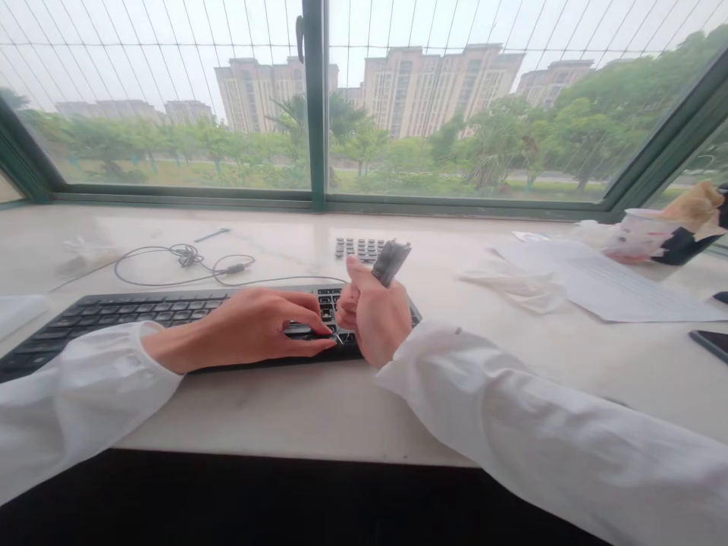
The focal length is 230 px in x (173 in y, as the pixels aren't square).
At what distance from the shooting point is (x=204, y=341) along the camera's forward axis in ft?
0.585

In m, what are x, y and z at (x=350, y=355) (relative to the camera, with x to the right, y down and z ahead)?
(-0.015, 0.112, 0.242)

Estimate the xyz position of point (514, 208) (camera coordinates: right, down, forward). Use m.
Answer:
(0.501, -0.285, 0.824)

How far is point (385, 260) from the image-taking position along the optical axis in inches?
8.23

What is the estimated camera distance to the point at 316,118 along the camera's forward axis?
568mm

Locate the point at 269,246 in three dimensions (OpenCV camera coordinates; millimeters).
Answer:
(-204, -74, 486)

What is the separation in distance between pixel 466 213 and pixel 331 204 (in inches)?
17.91

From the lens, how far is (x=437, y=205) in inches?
31.40

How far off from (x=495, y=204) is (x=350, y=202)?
479 millimetres

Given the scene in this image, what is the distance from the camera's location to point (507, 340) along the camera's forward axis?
28.3 centimetres

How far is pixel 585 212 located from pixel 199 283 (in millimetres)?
1127

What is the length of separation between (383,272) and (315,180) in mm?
605

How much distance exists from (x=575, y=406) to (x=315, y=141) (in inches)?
29.67

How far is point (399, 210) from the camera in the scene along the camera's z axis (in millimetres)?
789

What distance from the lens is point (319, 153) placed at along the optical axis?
60.9 centimetres

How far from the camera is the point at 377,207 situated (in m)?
0.784

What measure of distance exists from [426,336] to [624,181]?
1.010 m

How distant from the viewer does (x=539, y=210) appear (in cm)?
82.6
